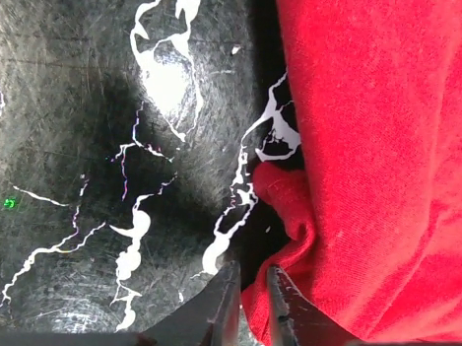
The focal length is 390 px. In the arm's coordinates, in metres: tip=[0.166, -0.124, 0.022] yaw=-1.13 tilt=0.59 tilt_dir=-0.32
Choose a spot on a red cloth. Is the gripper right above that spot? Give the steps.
Red cloth: at (427, 213)
Going straight down, the gripper lands at: (238, 255)
Error right in the image ≈ 0.071 m
Error up in the image ≈ 0.020 m
Image right, in the arm's axes = (cos(yaw), sin(yaw)) = (cos(-1.13), sin(-1.13)) = (0.427, -0.904)
Image up, in the arm's axes = (-sin(yaw), cos(yaw)) = (0.904, 0.427)
Move = error right × image right + error up × image up = 0.071 × (0.427, -0.904) + 0.020 × (0.904, 0.427) = (0.048, -0.056) m
Goal = tip + move = (0.166, -0.124) + (0.048, -0.056) = (0.214, -0.180) m
Distance to move = √(0.048² + (-0.056)²) = 0.074 m
Lined up (within 0.02 m)? 0.074 ≥ 0.02, so no
